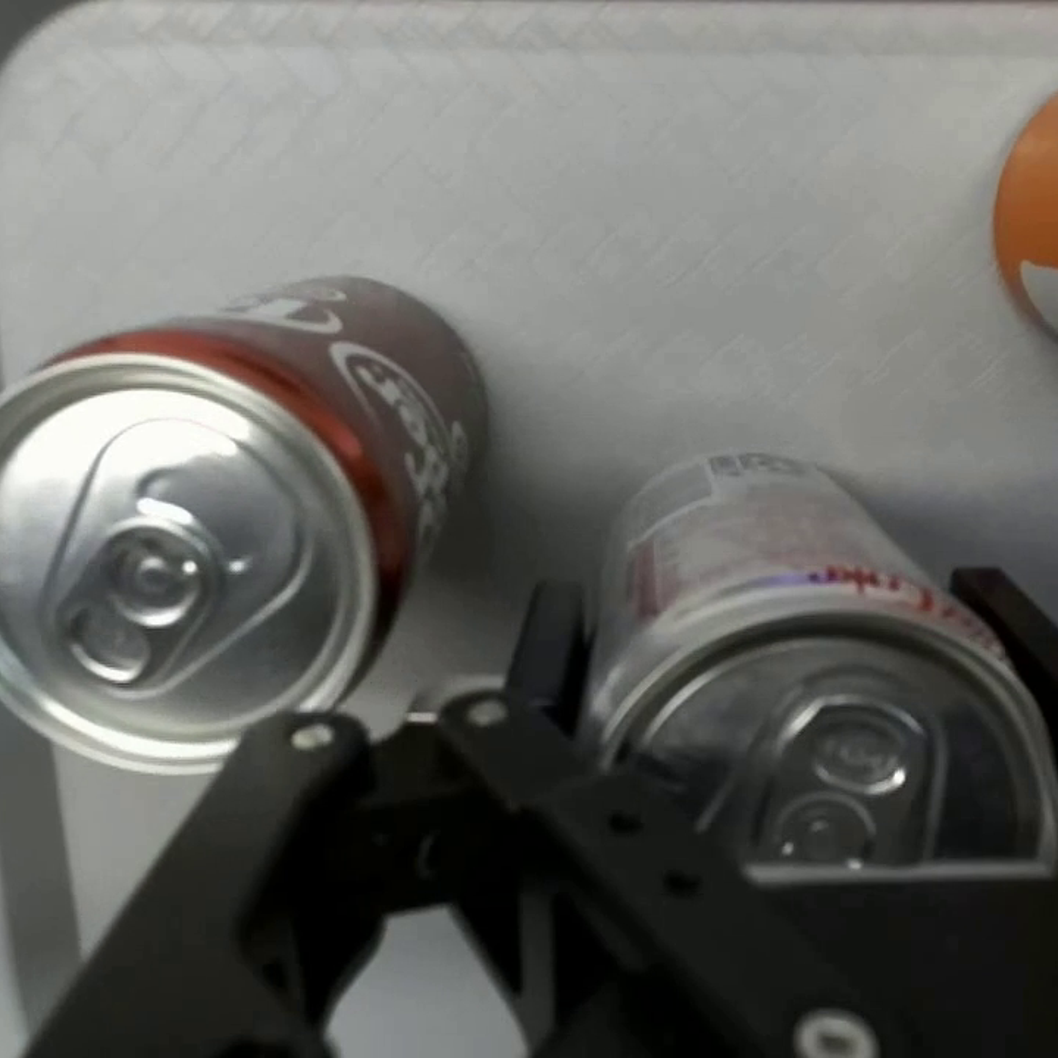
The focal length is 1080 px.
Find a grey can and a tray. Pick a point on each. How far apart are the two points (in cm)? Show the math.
Grey can: at (810, 695), depth ~ 11.7 cm
Tray: at (672, 185), depth ~ 21.6 cm
Offset in the image plane ~ 8.7 cm
Depth offset = 21.6 - 11.7 = 9.9 cm
Total distance = sqrt(offset in the image plane**2 + depth offset**2) = sqrt(8.7**2 + 9.9**2) = 13.2 cm
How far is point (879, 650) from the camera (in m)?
0.118
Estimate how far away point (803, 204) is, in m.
0.216
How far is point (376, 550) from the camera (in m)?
0.133
